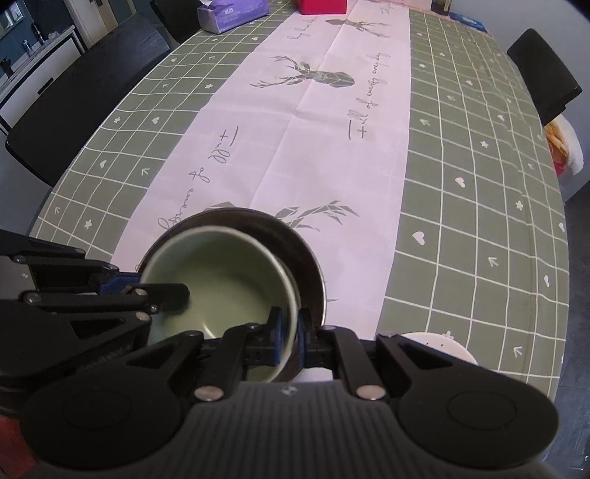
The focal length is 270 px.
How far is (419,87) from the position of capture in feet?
1.181

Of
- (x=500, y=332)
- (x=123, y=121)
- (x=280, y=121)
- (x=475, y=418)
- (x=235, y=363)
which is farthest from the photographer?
(x=123, y=121)

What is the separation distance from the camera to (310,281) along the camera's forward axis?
0.146 m

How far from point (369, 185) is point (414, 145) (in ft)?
0.319

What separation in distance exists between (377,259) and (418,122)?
0.221 m

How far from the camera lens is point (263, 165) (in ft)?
1.009

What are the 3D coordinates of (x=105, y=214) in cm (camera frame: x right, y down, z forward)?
(-24.0, -4.4, 30.0)

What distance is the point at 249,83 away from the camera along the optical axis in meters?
0.378

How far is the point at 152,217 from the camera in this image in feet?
0.959

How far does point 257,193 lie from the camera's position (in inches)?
11.51

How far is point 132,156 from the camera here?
0.336 metres

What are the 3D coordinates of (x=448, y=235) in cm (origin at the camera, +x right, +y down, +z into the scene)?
(16.8, -1.4, 26.0)

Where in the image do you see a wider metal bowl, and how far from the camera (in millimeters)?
[298,251], 152 millimeters

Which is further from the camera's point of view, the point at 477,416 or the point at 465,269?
the point at 465,269

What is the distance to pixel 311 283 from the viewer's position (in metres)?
0.146

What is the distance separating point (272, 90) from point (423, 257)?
31.3 cm

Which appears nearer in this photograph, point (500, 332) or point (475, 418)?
point (475, 418)

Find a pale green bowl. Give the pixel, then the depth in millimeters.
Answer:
[221,279], 161 millimeters

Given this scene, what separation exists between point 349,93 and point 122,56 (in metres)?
0.476
